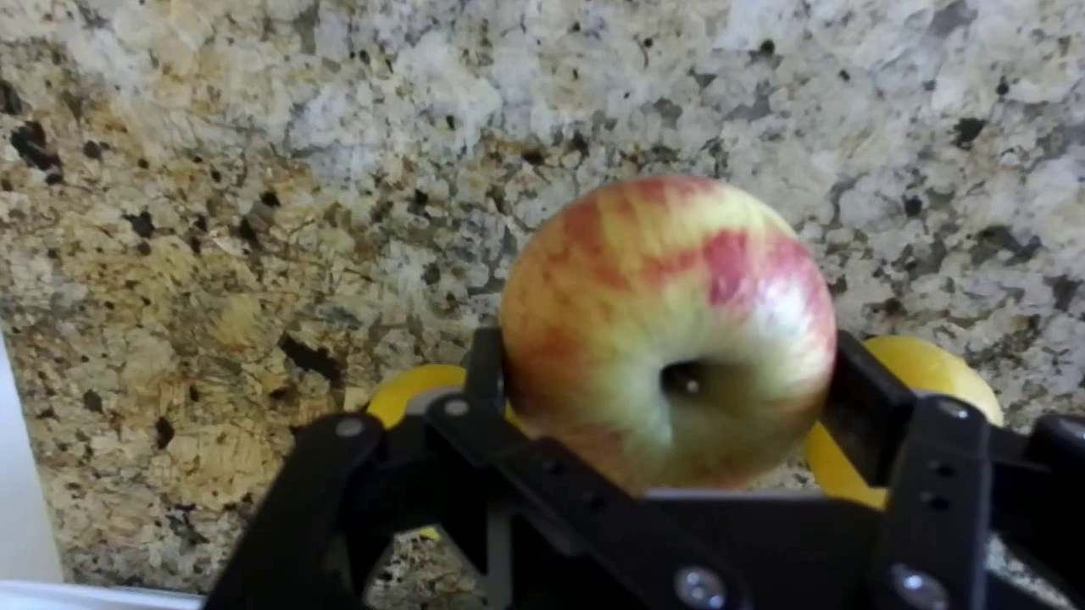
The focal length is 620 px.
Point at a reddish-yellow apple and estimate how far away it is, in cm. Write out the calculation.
Position in the image: (670, 313)
Opposite edges: (505, 342), (835, 324)
Apparent size = sqrt((835 - 505)**2 + (342 - 324)**2) = 330 px
Real size ~ 7.5 cm
Depth = focal length * real size / apparent size = 620 * 7.5 / 330 = 14.1 cm
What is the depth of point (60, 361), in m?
0.286
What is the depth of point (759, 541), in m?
0.087
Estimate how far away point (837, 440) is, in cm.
14.7
